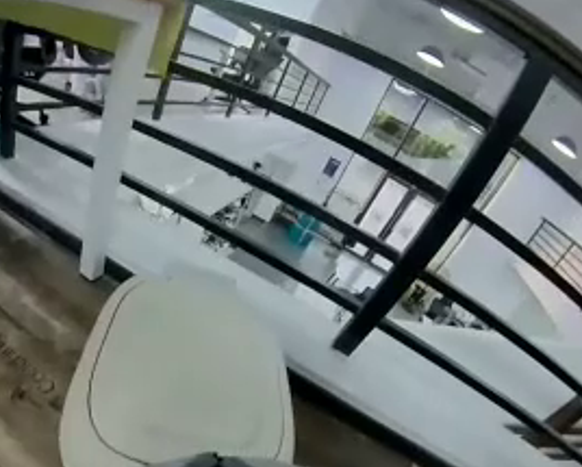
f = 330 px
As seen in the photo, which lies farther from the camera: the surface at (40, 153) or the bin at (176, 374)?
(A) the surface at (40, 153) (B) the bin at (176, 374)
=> (A)
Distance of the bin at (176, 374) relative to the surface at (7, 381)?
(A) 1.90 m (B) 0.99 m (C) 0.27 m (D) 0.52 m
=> (D)
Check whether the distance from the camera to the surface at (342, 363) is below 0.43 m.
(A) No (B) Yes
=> (A)
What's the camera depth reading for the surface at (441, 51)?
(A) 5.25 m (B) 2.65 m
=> (A)
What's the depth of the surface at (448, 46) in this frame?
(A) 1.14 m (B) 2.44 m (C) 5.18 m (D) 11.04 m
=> (C)
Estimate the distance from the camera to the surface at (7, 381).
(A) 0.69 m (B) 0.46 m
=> (B)
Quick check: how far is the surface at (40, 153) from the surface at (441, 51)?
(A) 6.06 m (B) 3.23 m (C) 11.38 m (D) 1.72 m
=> (A)
